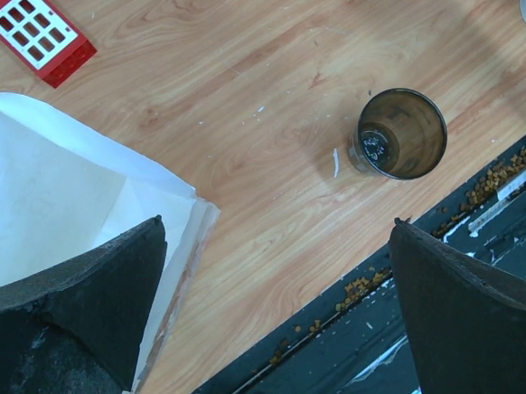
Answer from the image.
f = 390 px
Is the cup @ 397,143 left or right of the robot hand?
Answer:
right
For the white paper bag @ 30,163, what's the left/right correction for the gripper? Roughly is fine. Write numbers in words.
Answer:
one hundred forty-three millimetres left
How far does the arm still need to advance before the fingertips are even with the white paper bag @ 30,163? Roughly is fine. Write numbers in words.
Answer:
sixty-seven millimetres
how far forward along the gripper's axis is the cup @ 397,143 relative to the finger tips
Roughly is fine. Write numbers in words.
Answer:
two hundred thirty-four millimetres
